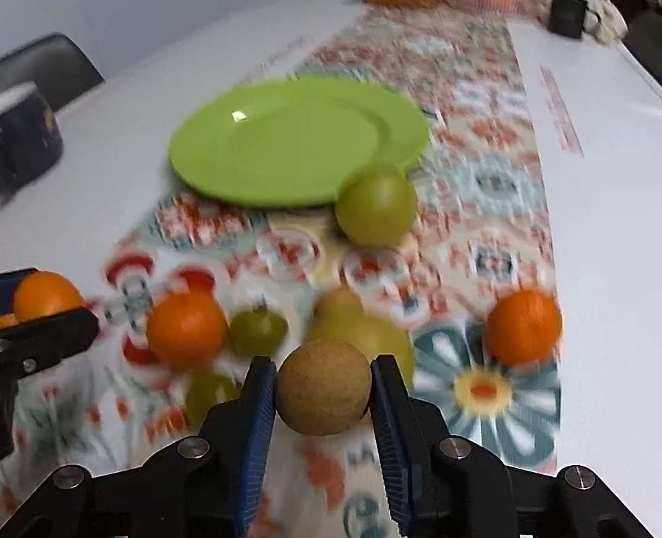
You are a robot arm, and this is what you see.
Prompt: How far does point (x=158, y=175) lie from the point of view of this shot? A rough figure will do.
Response: 34 cm

Prompt: At what distance from the camera does the small round brown fruit at (x=324, y=386) appear? A rough figure will do.
Response: 10 cm

Prompt: Check whether the distance from the camera to the pear at (x=361, y=331) exceeds 10 cm. Write 1 for yes and 0 for no.
Response: 1

Prompt: How much distance separates the camera from the tangerine at (x=523, y=326)? A rough figure will do.
Response: 18 cm

Prompt: what's the real distance the small round brown fruit at (x=324, y=386) to the tangerine at (x=523, y=326)
A rough figure will do.
Response: 12 cm

Prompt: camera distance: point (x=518, y=413) less than point (x=405, y=238)? Write 1 for yes and 0 for no.
Response: 1

Prompt: depth of point (x=403, y=251) relative to point (x=443, y=359), how much more
A rough figure will do.
Response: 5 cm

Prompt: what's the real distance the pear at (x=361, y=331) to point (x=158, y=175)
A rough figure will do.
Response: 25 cm

